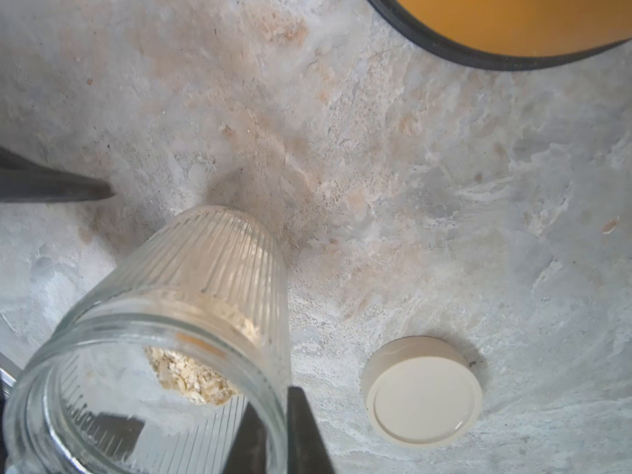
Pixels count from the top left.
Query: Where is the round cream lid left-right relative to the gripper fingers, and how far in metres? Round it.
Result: right by 0.10 m
